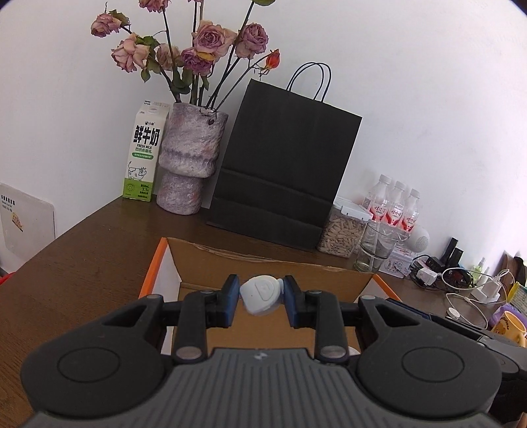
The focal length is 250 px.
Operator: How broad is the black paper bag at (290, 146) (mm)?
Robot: 249 mm
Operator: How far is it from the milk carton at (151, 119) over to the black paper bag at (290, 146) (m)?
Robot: 0.311 m
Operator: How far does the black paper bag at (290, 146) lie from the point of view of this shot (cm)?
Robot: 49.1 cm
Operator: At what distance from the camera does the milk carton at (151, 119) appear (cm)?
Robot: 47.3 cm
